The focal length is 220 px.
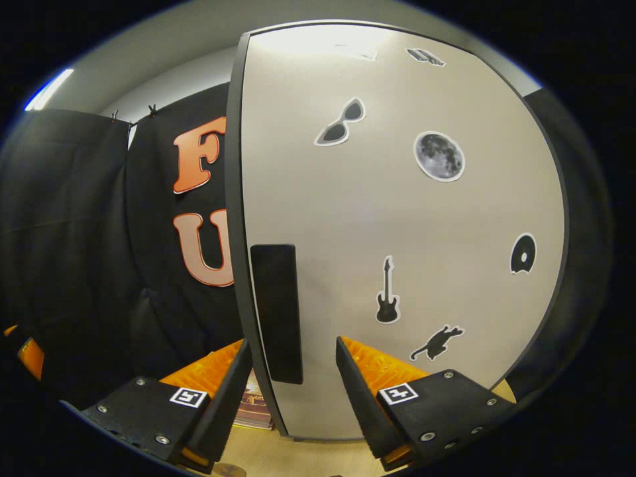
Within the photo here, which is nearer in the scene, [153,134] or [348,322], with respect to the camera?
[348,322]

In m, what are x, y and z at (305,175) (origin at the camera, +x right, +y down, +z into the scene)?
(-0.009, -0.059, 0.167)

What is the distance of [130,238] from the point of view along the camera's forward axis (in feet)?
1.835

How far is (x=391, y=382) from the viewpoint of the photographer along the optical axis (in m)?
0.080

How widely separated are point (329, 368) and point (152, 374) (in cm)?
111.8

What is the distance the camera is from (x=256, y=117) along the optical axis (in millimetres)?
162

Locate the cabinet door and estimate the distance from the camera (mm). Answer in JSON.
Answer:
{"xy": [395, 232], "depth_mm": 165}

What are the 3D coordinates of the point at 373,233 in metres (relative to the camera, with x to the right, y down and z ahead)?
(0.045, -0.005, 0.167)

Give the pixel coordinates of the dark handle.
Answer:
(276, 311)

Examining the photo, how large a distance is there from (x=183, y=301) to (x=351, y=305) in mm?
685

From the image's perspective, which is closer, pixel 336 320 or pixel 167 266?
pixel 336 320

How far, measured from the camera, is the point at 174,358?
2.254 ft

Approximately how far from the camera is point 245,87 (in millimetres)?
156

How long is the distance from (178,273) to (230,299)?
0.673ft

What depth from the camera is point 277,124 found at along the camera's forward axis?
162 millimetres

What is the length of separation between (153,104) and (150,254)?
77.9 cm

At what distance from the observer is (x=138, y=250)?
56.3cm

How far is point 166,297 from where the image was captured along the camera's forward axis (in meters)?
0.599
